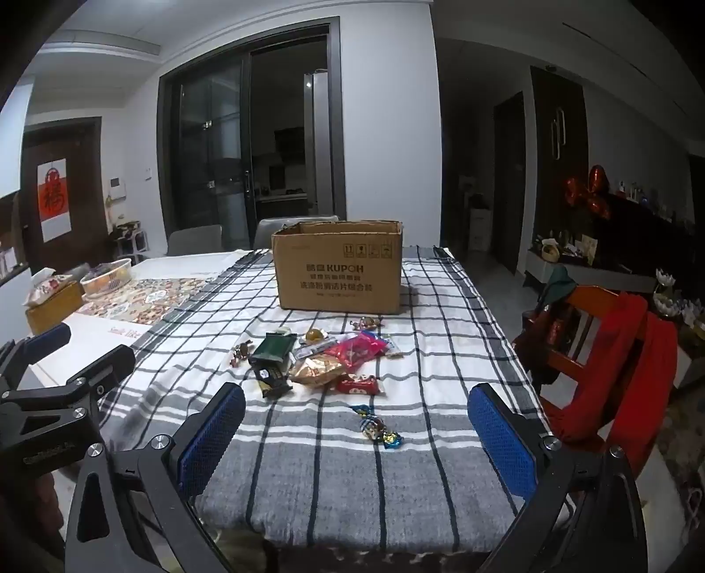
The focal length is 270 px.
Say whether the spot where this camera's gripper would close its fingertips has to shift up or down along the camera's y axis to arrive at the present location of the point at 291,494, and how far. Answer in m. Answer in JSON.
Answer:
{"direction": "down", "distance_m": 0.139}

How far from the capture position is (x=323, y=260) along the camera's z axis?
47.0 cm

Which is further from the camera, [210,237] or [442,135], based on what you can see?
[442,135]

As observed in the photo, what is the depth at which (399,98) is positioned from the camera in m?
1.274

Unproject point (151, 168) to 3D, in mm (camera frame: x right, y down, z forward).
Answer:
(-1726, -1140, 1588)

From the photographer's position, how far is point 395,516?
180 mm

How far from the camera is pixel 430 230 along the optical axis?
64.25 inches

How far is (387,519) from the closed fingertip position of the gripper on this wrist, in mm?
159

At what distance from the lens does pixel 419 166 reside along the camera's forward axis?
1459mm

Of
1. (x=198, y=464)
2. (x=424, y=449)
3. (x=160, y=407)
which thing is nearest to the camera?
(x=198, y=464)

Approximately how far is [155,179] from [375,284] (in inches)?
90.53

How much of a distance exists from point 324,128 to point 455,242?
8.599 ft

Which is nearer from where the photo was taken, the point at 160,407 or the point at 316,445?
the point at 316,445

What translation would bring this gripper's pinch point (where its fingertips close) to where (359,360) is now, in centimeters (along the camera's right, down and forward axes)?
(0.3, 4.3, 24.3)

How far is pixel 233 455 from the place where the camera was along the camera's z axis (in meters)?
0.234

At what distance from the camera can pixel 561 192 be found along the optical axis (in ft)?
6.235

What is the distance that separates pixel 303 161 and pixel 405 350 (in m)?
3.850

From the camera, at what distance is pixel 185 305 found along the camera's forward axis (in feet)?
1.872

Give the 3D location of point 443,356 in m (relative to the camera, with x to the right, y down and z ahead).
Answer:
(0.128, 0.078, 0.384)

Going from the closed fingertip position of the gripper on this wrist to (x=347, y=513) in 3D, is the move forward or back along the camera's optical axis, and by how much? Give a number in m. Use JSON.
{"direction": "forward", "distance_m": 0.055}

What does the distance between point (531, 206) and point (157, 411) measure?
2.960 m

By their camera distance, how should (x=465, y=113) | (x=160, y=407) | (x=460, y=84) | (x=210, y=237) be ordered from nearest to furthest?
(x=160, y=407) → (x=210, y=237) → (x=460, y=84) → (x=465, y=113)

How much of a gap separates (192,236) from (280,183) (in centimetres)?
305.8

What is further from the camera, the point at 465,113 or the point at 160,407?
the point at 465,113

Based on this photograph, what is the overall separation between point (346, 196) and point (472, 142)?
107.90 inches

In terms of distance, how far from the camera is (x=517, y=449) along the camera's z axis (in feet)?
0.212

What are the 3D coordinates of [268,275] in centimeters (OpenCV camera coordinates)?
(-24.7, -7.9, 73.3)
